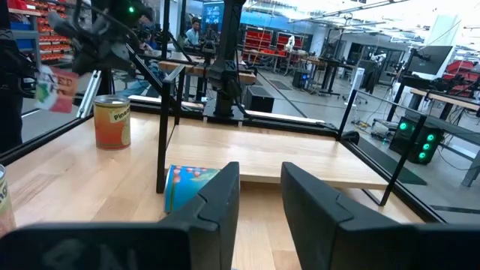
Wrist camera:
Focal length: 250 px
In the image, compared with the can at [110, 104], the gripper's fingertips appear lower.
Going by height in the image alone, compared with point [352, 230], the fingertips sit higher.
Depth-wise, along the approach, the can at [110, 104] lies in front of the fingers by 353 mm.
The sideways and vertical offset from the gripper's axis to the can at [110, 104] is 257 mm to the left and 50 mm down.
